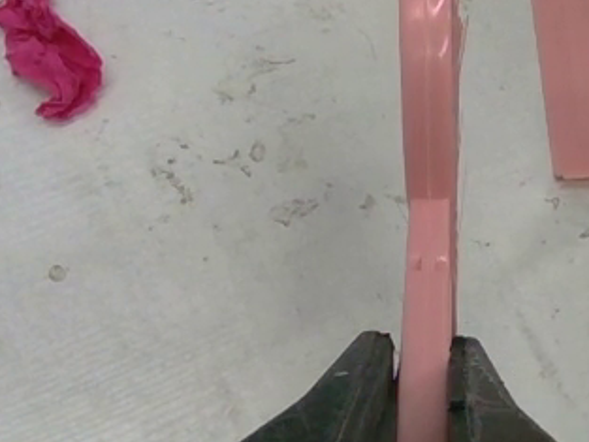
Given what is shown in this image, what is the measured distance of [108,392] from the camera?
33.8 centimetres

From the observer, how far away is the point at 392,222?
380 mm

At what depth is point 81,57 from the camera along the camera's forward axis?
0.376m

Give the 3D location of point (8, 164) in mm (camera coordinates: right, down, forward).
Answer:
(-116, -23, 368)

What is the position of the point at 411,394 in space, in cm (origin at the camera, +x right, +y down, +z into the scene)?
(1.8, 2.6, 12.0)

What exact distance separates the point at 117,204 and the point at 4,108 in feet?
0.207

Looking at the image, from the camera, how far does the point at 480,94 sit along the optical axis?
0.412m

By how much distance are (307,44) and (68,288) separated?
16.1cm

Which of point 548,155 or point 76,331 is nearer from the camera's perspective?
point 76,331

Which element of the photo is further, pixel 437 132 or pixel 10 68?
pixel 10 68

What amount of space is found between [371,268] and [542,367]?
3.62 inches

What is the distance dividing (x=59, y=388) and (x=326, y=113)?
6.64 inches

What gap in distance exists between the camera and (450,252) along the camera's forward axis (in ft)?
0.466

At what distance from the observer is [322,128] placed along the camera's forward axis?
393 mm

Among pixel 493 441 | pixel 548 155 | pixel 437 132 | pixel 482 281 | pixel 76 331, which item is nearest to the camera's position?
pixel 493 441

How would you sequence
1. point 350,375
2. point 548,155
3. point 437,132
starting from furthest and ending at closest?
point 548,155, point 437,132, point 350,375

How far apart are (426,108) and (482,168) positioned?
264mm

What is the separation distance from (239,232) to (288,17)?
11.5cm

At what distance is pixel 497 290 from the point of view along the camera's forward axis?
37.4cm

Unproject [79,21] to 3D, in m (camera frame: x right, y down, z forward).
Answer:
(-0.094, -0.090, 0.397)

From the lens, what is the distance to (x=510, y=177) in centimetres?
39.6

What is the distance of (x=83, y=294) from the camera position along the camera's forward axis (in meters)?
0.352

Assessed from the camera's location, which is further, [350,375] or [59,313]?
[59,313]
